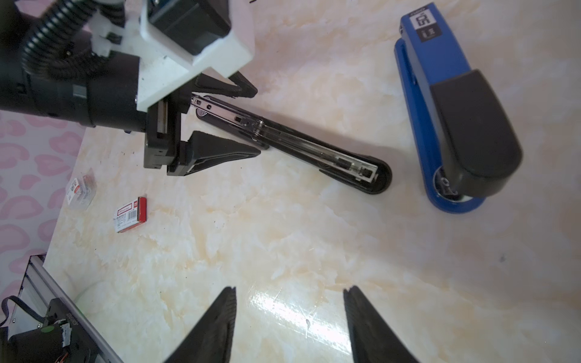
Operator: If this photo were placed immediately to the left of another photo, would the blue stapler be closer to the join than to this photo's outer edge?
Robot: yes
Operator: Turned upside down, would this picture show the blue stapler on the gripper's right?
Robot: no
